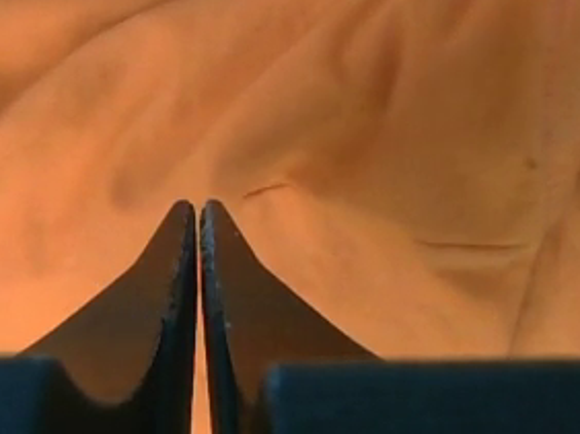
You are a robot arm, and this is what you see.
Operator: Estimate depth: point (204, 44).
[A] 57.7cm
[B] 16.2cm
[C] 109.0cm
[D] 30.6cm
Robot: B
Operator: How far away from the viewer does point (393, 11) sit?
[A] 15.4cm
[B] 32.5cm
Robot: A
Operator: what is distance of point (23, 210) to the camera
[A] 4.4cm
[B] 18.8cm
[C] 9.1cm
[D] 2.1cm
Robot: B
Operator: Between point (301, 103) and point (99, 249), which is nearer the lens?
[A] point (99, 249)
[B] point (301, 103)
Robot: B
Operator: How far is point (241, 19) from me, looking through this camera?
[A] 8.6cm
[B] 4.7cm
[C] 16.0cm
[D] 2.5cm
Robot: C
Operator: Range to point (408, 229)?
[A] 17.3cm
[B] 9.5cm
Robot: A
Operator: dist point (23, 210) to point (241, 19)?
[A] 7.3cm
[B] 11.1cm
Robot: A
